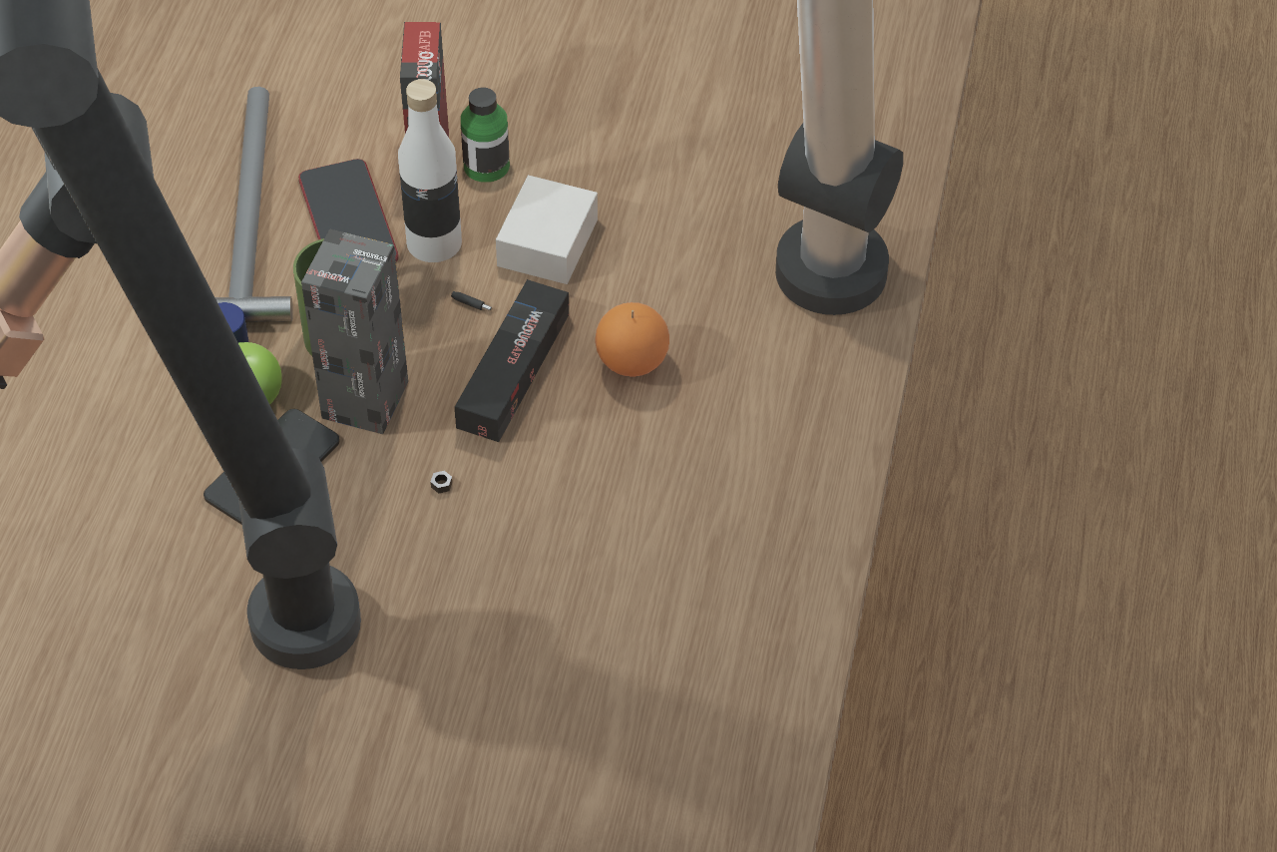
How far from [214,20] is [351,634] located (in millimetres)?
895

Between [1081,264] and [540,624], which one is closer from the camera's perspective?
[540,624]

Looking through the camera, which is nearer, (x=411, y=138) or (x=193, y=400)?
(x=193, y=400)

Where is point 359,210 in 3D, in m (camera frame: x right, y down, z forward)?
(-0.305, -0.236, 2.799)

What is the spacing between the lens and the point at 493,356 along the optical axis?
103.75 inches

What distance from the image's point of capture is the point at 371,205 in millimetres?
2803

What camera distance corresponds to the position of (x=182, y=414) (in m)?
2.63

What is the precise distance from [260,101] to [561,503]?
25.30 inches

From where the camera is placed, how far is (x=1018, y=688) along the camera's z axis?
3.25 m

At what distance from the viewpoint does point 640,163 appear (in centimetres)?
285.5

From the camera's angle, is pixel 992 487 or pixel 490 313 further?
pixel 992 487

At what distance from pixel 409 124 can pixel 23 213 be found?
2.236 feet

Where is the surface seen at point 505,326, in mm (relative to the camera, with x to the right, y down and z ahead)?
(-138, -103, 2660)

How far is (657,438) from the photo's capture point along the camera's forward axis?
2.62m

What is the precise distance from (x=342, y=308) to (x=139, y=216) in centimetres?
53.0

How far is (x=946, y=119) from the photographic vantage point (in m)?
2.90

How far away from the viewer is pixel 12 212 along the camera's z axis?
2805 mm

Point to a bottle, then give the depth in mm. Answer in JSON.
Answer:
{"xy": [428, 180], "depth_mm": 2661}
